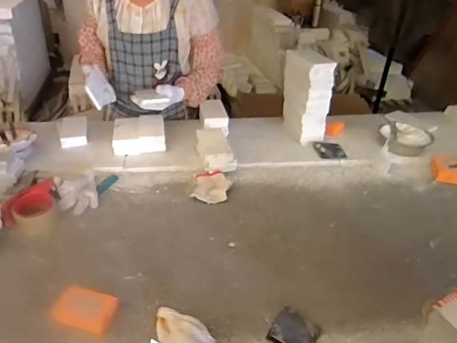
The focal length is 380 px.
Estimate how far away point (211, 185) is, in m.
0.949
